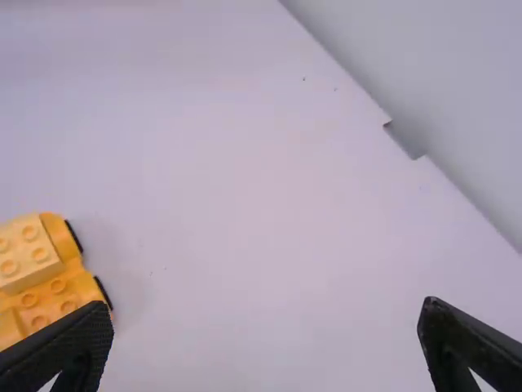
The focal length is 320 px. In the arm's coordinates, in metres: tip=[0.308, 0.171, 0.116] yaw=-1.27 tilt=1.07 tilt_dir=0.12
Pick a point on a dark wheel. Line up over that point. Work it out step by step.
Dark wheel: pixel (68, 228)
Where the gripper would land: (195, 372)
Offset right in the image ≈ -0.099 m
Offset up in the image ≈ 0.082 m
Image right, in the arm's axes = (cos(yaw), sin(yaw)) = (cos(-1.27), sin(-1.27)) = (0.296, -0.955)
Image up, in the arm's axes = (-sin(yaw), cos(yaw)) = (0.955, 0.296)
Move = offset right · image right + offset up · image up = -0.099 · (0.296, -0.955) + 0.082 · (0.955, 0.296) = (0.049, 0.119) m
New position = tip + move = (0.308, 0.171) + (0.049, 0.119) = (0.357, 0.290) m
Length of the move = √(0.049² + 0.119²) = 0.129 m
Already lined up (within 0.02 m)? 0.129 ≥ 0.02, so no
